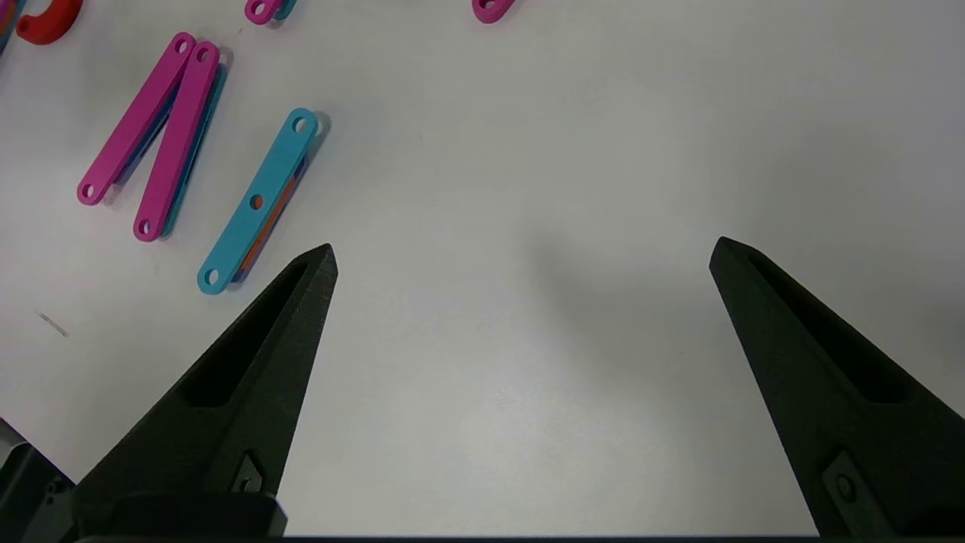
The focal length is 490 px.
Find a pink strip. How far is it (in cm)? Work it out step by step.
Location: (202, 62)
Edge pixels: (144, 240), (209, 42)
Size in the image = sqrt((209 - 144)^2 + (240 - 42)^2) = 208 px
Actual size ≈ 12.8 cm
Depth = focal length * actual size / size in the image = 490 * 12.8 / 208 = 30.2 cm
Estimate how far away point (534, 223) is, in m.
0.243
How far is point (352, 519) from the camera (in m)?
0.249
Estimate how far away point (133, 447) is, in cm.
6.8
